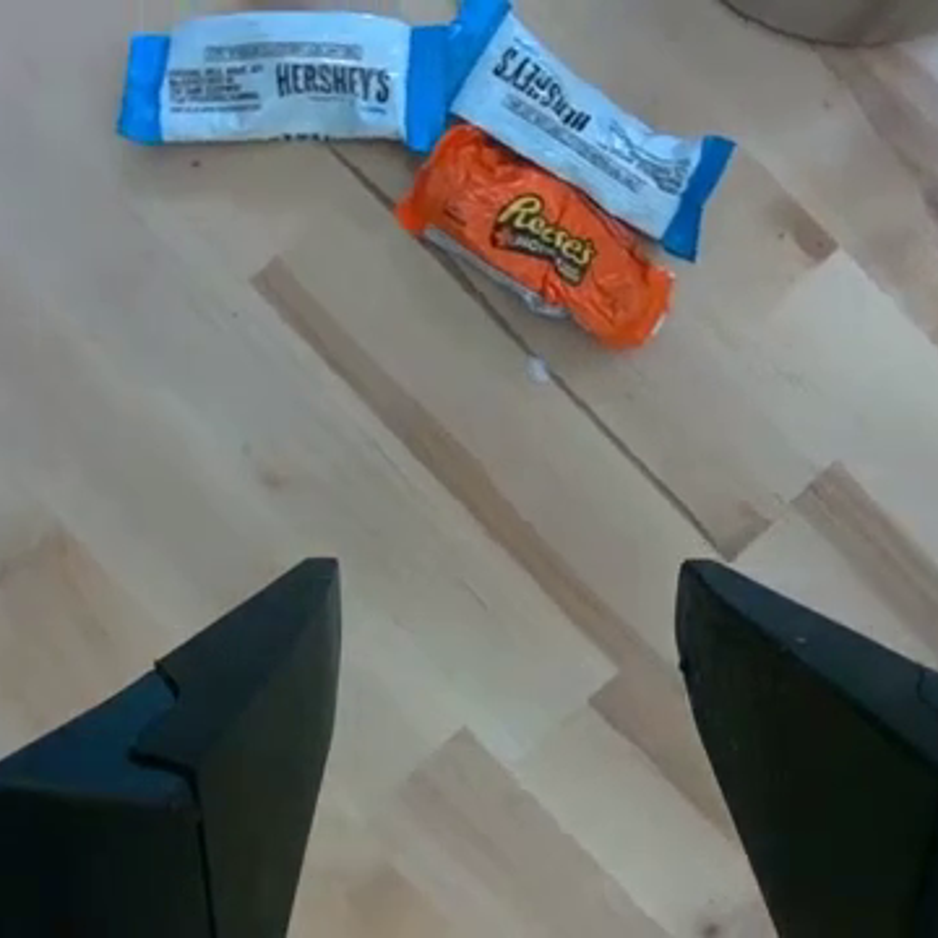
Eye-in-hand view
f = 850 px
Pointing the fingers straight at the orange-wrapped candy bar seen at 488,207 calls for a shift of zero centimetres left and four centimetres up.
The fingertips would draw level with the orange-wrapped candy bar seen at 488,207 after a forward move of fourteen centimetres.
